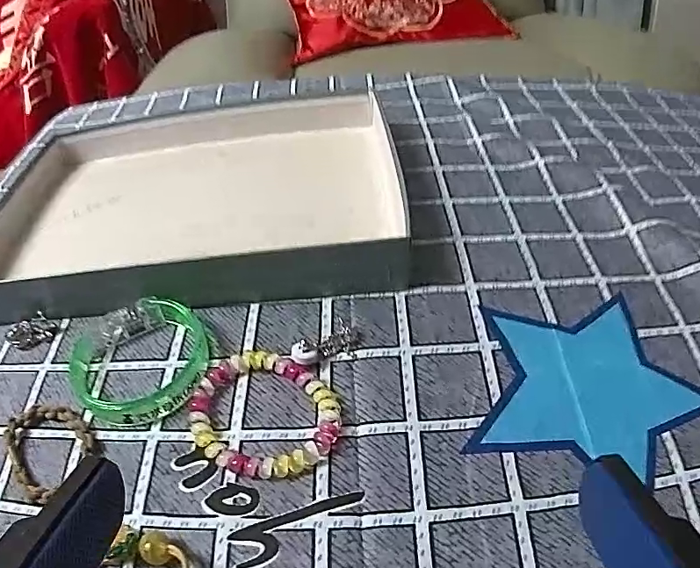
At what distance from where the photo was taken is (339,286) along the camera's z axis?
0.29 metres

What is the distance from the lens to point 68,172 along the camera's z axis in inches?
17.12

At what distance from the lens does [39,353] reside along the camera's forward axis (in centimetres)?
27.5

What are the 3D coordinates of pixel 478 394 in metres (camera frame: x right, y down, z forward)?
(0.059, 0.051, 0.240)

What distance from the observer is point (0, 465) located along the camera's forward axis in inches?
8.57

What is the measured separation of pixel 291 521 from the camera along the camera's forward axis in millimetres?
199

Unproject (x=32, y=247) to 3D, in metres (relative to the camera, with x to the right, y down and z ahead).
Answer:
(-0.234, -0.030, 0.350)

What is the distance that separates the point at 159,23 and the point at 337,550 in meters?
1.35

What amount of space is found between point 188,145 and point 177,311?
0.729 feet

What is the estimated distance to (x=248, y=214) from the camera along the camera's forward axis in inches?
13.98

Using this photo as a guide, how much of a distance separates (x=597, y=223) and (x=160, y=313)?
27.9 centimetres

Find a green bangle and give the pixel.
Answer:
(140, 363)

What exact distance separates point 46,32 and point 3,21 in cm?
71.1

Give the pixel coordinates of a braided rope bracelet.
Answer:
(48,451)

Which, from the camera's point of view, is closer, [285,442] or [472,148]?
[285,442]

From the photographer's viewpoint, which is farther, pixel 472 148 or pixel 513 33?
pixel 513 33

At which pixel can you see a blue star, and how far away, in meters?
(584, 390), 0.236 meters

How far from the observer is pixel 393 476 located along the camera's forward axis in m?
0.21

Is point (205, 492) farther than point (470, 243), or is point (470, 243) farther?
point (470, 243)

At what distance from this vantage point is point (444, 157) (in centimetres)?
40.5
